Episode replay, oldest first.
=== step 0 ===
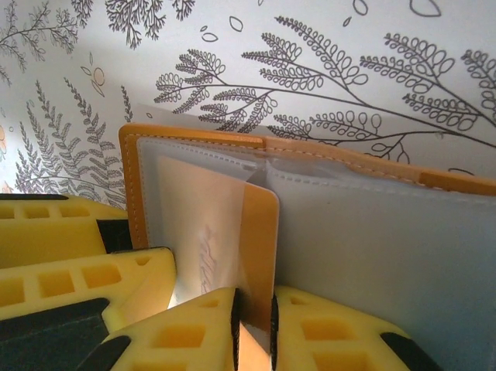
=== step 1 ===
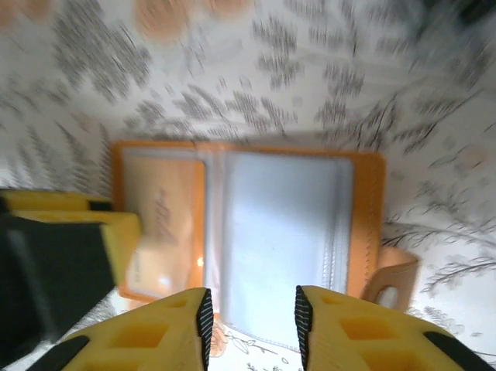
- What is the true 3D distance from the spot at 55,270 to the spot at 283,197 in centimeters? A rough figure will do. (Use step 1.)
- 11 centimeters.
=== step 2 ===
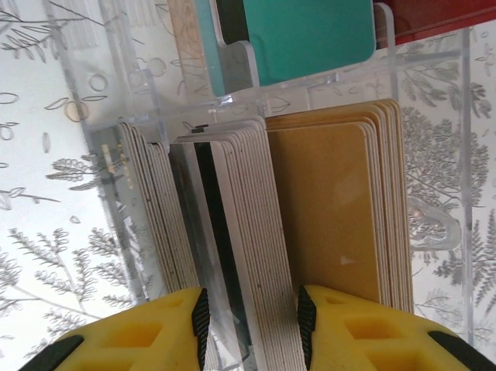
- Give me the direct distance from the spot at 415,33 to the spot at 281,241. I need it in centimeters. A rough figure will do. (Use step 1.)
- 11 centimeters.
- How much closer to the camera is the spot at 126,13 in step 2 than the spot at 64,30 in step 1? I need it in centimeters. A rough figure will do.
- 7 centimeters.
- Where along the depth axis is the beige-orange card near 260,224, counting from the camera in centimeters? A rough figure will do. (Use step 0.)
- 8 centimeters.
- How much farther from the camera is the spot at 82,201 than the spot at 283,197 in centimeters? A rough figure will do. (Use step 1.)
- 3 centimeters.
